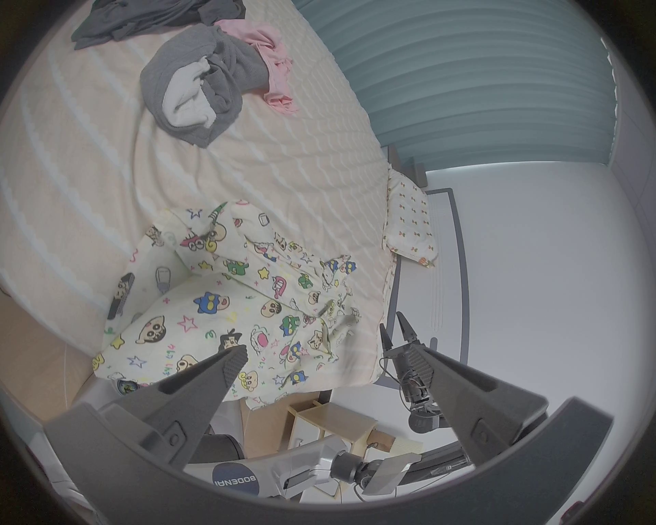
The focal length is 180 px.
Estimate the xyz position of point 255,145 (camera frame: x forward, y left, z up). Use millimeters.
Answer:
(308, 146, 240)

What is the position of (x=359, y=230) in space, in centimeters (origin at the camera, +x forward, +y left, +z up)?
(68.8, -13.0, 12.4)

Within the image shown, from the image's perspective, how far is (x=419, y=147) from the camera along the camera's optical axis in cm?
132.3

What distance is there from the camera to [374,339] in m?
0.788

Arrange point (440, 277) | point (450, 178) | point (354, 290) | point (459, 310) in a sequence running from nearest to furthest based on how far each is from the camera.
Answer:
point (354, 290) → point (459, 310) → point (440, 277) → point (450, 178)

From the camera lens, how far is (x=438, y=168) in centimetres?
137.8

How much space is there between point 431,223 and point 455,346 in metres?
0.852

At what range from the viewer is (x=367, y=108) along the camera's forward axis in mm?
1103

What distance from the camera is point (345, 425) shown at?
724 mm

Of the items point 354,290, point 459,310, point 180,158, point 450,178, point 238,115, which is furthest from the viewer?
point 450,178

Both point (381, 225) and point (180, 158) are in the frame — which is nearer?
point (180, 158)

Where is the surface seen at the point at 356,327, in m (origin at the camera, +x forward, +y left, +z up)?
(0.637, -0.112, -0.248)

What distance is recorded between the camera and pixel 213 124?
0.223 meters

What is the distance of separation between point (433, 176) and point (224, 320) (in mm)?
1832

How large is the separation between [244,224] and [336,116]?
64.2cm

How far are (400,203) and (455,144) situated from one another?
0.924 metres

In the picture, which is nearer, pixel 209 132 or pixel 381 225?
pixel 209 132

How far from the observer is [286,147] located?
14.90 inches

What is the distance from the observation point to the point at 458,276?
899 millimetres

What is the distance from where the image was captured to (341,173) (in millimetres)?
594

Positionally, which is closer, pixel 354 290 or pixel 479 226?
pixel 354 290

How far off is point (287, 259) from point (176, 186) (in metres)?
0.245

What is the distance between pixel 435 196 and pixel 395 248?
73.2cm
